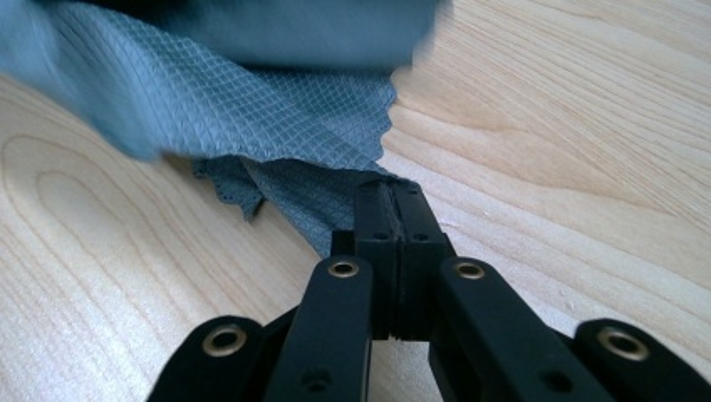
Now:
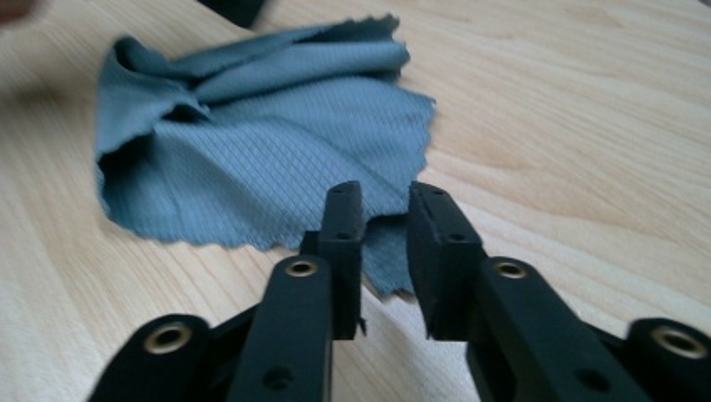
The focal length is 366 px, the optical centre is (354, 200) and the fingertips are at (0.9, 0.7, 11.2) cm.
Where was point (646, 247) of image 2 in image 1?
[641, 221]
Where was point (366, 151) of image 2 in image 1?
[325, 107]
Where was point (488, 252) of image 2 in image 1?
[465, 238]
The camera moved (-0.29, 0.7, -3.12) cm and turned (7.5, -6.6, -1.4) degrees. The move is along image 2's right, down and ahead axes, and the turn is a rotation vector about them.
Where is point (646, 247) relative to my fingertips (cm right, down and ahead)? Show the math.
In image 1: (641, 221)
Lens distortion: small
Corrected for the turn = (641, 221) rotated by (-7.5, 6.6, 1.4) degrees = (721, 283)
Disparity in x = 721 - 646 = 75 px
Pixels from centre = 721 - 354 = 367 px
Depth = (focal length × move right - pixels from centre × move ahead) / disparity = (366 × (-0.29) - 367 × (-3.12)) / 75 = (-106.14 - (-1145.04)) / 75 = 1038.9 / 75 = 13.9 cm
Right of the camera = (x - centre x) × depth / focal length = (646 - 354) × 13.9 / 366 = 11.1 cm
Down from the camera = (y - centre y) × depth / focal length = (247 - 200) × 13.9 / 366 = 1.8 cm
Offset = (right, down, depth) - fingertips = (11.1, 1.8, 13.9) - (0.9, 0.7, 11.2) = (10.2, 1.1, 2.7) cm
Would the fingertips close on that exact spot? no
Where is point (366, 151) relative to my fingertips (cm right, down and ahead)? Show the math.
In image 1: (325, 107)
Lens distortion: small
Corrected for the turn = (325, 107) rotated by (-7.5, 6.6, 1.4) degrees = (369, 157)
Disparity in y = 157 - 151 = 6 px, too small to triangulate
Estimated depth ≈ 17.1 cm
Right of the camera = (x - centre x) × depth / focal length = (366 - 354) × 17.1 / 366 = 0.6 cm
Down from the camera = (y - centre y) × depth / focal length = (151 - 200) × 17.1 / 366 = -2.3 cm
Offset = (right, down, depth) - fingertips = (0.6, -2.3, 17.1) - (0.9, 0.7, 11.2) = (-0.3, -3.0, 5.9) cm
Would the fingertips close on that exact spot? no
